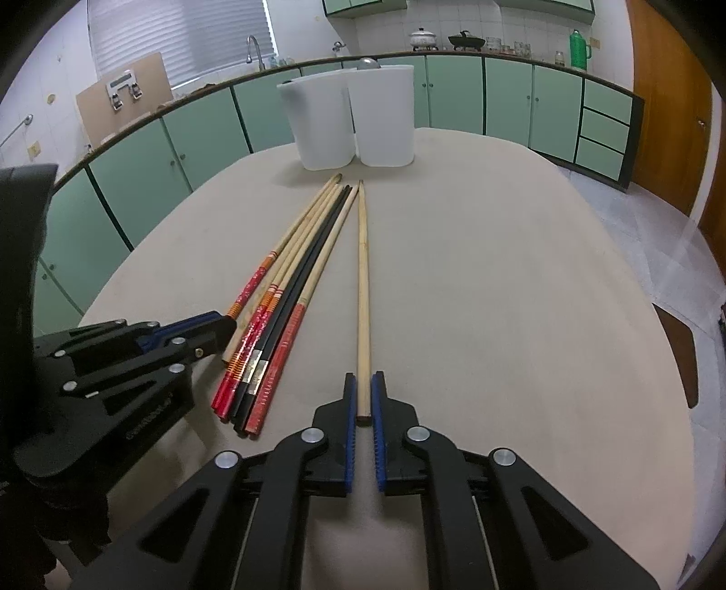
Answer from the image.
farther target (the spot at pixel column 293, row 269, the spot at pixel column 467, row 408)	spot at pixel column 293, row 269
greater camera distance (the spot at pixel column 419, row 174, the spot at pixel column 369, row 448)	spot at pixel column 419, row 174
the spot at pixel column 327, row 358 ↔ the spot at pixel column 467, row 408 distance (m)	0.071
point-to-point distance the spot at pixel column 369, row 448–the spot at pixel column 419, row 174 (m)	0.261
